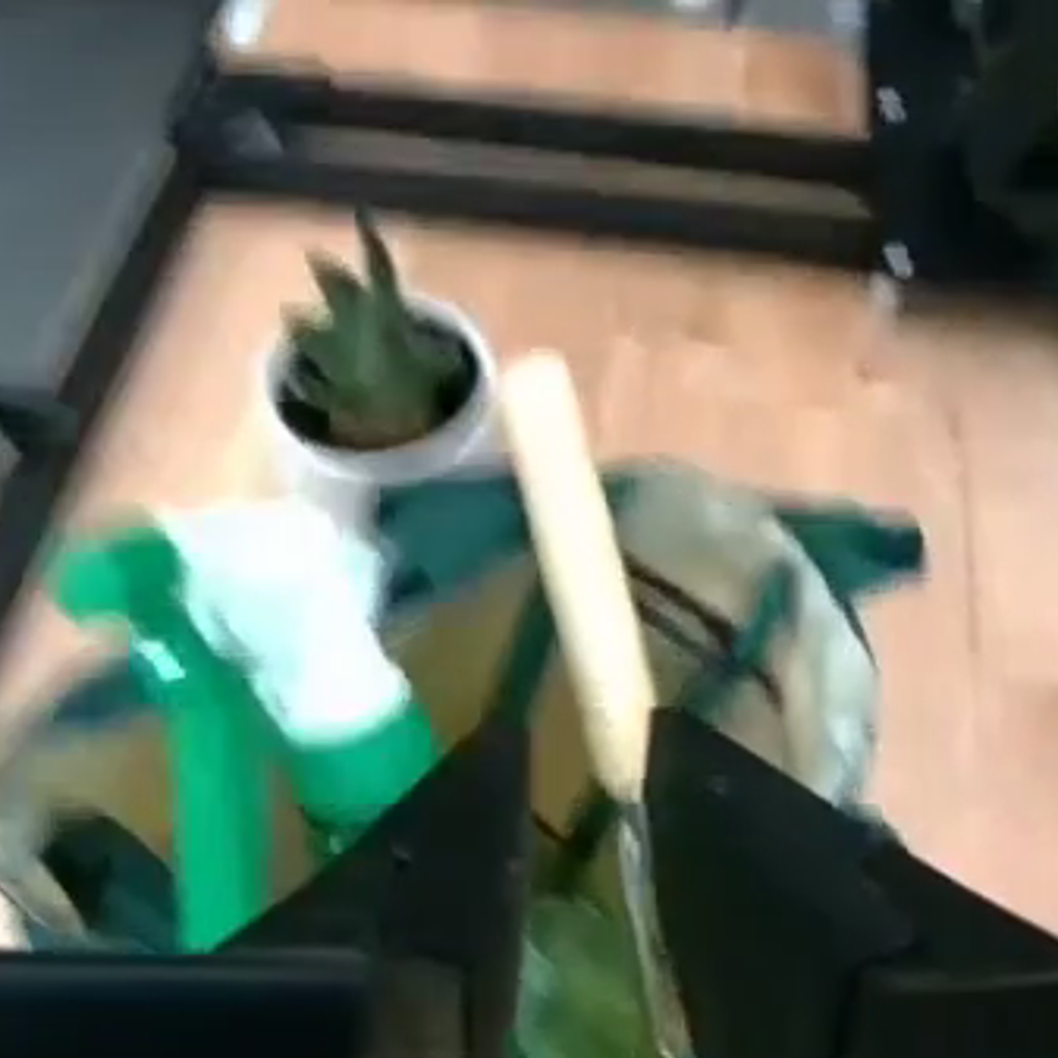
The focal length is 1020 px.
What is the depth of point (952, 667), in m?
0.342
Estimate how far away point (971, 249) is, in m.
0.411
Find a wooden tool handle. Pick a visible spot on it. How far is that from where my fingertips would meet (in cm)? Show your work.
Where the fingertips would meet: at (584, 753), depth ~ 11.0 cm
Wooden tool handle: at (576, 538), depth ~ 20.2 cm
Forward = object depth - fingertip depth = 20.2 - 11.0 = 9.2 cm
Right of the fingertips ~ 0.7 cm
Down from the fingertips ~ -2.6 cm
Straight-line distance = sqrt(forward**2 + right**2 + down**2) = sqrt(9.2**2 + 0.7**2 + (-2.6)**2) = 9.6 cm
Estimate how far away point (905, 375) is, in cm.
40.9
